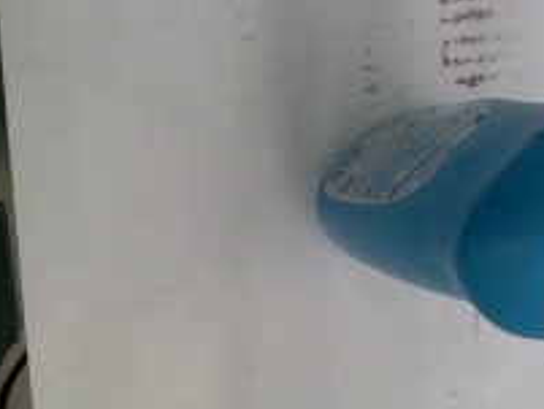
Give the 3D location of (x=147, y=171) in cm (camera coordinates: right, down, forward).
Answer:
(-6.3, -1.6, 29.3)

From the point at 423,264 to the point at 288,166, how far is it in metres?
0.123

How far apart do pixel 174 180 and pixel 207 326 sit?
7.8cm

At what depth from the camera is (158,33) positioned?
28.7 cm

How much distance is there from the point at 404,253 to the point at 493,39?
6.56 inches

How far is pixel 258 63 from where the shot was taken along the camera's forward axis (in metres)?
0.297

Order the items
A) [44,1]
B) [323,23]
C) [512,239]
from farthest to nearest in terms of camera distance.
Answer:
1. [323,23]
2. [44,1]
3. [512,239]

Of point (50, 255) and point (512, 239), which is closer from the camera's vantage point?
point (512, 239)

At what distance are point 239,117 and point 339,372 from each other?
14.5cm

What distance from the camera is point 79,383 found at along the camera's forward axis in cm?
29.8

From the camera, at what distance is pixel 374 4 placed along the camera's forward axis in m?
0.304

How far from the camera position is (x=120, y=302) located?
0.975 ft

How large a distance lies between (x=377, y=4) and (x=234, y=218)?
132mm

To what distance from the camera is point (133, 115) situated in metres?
0.289

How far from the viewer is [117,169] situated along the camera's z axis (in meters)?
0.291

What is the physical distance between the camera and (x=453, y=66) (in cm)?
31.4

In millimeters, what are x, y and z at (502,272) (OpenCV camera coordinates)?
(61, 18, 161)

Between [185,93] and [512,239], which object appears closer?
[512,239]

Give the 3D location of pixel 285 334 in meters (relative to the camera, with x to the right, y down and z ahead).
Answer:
(0.006, 0.068, 0.313)

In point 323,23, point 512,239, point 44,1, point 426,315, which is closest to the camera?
point 512,239

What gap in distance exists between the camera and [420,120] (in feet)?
0.859

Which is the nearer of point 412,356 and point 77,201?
point 77,201

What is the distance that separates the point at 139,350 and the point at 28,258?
0.073m
